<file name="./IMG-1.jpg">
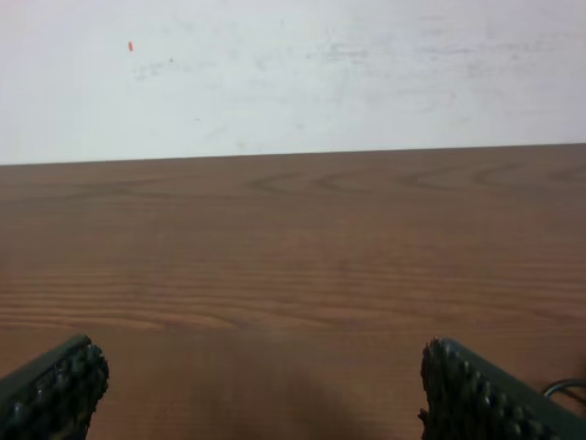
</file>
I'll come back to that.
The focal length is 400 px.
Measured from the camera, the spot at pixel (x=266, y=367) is 29 cm away.
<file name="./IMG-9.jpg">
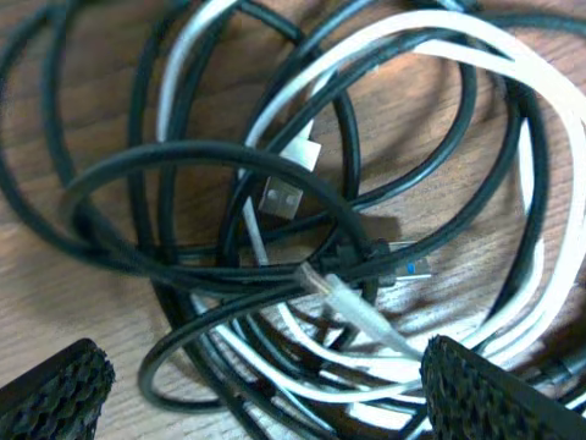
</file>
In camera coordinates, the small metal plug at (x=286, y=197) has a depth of 13 cm.
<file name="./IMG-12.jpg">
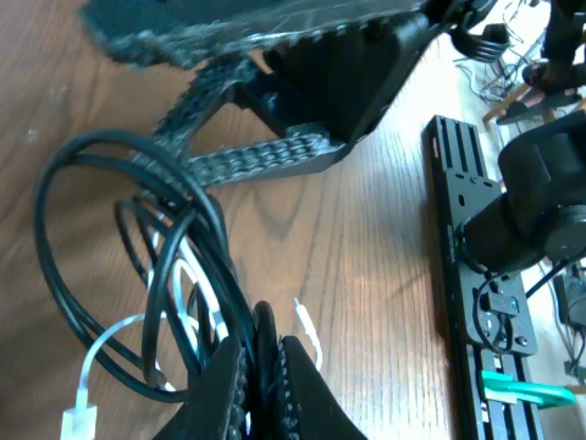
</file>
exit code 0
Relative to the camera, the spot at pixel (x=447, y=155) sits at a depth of 49 cm.
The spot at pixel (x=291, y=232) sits 39 cm from the camera.
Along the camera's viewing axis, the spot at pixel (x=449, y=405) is 34 cm out.
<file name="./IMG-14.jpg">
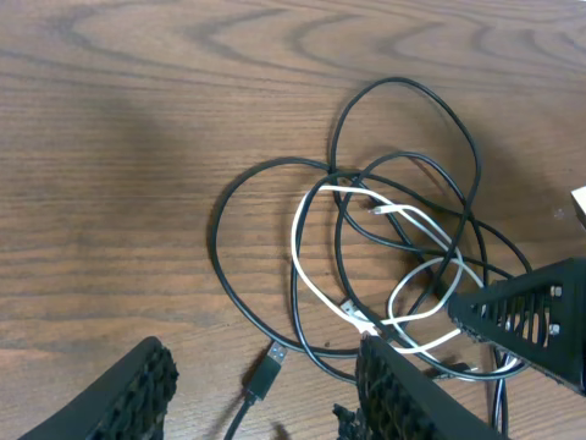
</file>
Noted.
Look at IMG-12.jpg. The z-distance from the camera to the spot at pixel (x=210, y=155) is 14 cm.
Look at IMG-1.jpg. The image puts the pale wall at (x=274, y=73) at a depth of 55 cm.
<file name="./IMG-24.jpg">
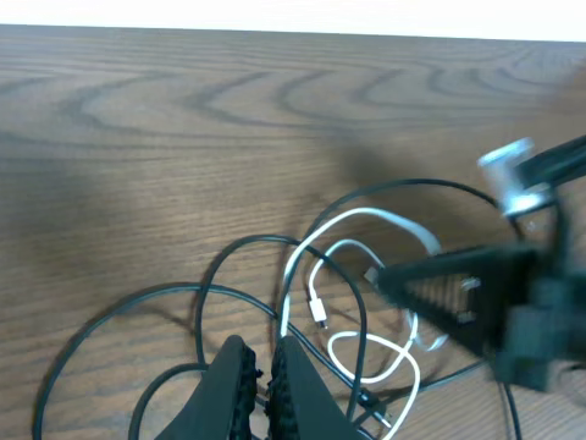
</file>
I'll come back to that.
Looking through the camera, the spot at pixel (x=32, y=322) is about 24 cm away.
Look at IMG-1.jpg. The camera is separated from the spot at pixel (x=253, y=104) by 57 cm.
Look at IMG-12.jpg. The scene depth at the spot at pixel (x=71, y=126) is 38 cm.
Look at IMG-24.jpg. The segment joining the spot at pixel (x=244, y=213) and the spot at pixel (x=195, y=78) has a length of 15 cm.
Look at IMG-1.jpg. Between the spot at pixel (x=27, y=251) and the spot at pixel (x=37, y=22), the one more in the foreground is the spot at pixel (x=27, y=251).
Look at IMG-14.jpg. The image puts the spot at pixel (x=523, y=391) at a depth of 35 cm.
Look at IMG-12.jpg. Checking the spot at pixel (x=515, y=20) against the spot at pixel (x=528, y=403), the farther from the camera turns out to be the spot at pixel (x=515, y=20).
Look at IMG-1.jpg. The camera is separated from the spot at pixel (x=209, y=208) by 48 cm.
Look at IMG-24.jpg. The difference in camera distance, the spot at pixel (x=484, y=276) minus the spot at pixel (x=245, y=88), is -17 cm.
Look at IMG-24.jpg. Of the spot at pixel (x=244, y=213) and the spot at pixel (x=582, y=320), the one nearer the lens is the spot at pixel (x=582, y=320).
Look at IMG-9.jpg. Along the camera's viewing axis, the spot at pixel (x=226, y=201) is 13 cm out.
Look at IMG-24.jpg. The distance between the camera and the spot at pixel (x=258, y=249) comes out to 33 cm.
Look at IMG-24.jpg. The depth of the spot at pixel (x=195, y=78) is 39 cm.
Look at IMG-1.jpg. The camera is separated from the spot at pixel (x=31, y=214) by 47 cm.
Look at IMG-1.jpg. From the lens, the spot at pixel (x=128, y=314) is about 33 cm away.
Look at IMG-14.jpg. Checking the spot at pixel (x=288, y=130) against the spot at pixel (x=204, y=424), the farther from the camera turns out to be the spot at pixel (x=288, y=130).
